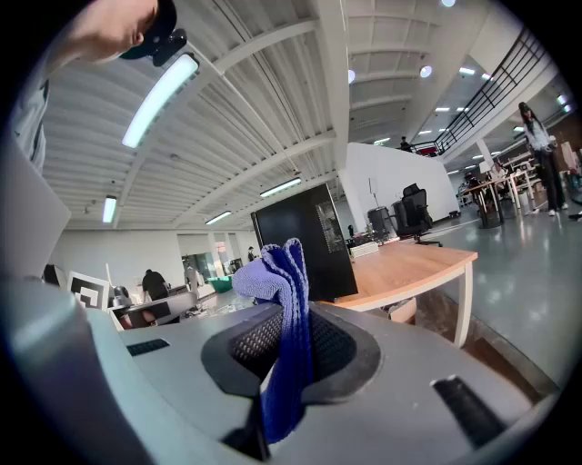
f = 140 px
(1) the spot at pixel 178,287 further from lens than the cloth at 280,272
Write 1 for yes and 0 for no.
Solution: 1
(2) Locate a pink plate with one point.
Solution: No pink plate in this image
